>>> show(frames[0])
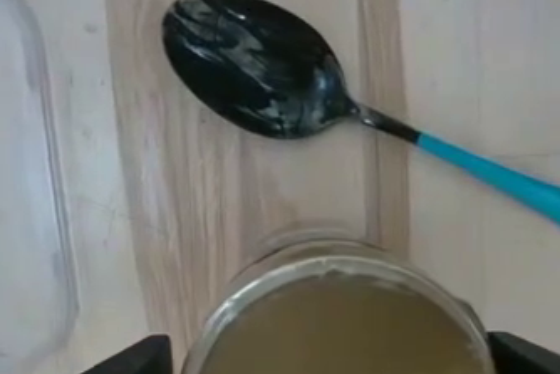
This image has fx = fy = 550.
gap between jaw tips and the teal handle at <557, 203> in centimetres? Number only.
13.5
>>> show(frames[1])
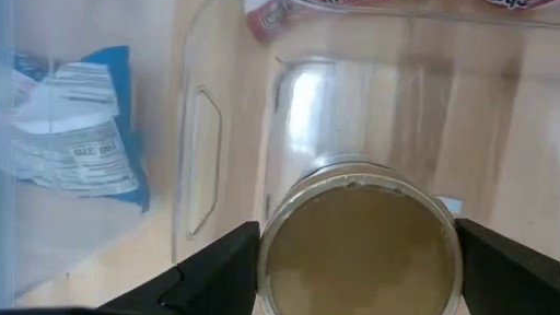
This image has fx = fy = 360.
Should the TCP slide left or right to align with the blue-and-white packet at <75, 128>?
left
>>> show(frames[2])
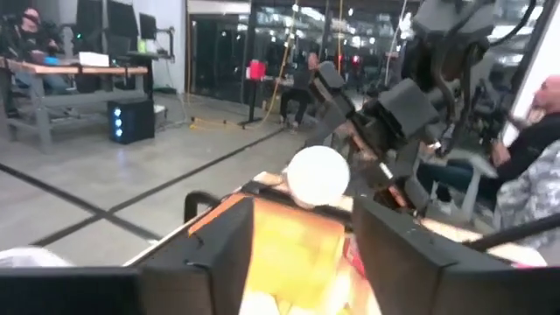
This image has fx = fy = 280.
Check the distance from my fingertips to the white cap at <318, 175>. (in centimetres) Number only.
11.2
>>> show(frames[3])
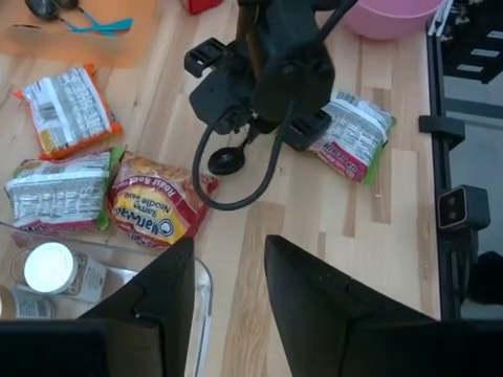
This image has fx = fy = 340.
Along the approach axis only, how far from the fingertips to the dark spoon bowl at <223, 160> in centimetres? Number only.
32.8
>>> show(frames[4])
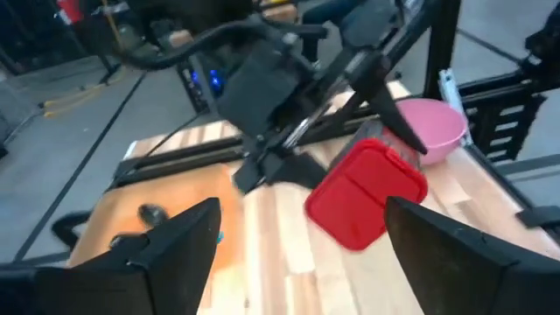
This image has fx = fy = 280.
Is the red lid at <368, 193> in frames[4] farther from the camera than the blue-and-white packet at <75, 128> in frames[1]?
No
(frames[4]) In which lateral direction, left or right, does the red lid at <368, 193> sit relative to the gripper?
right
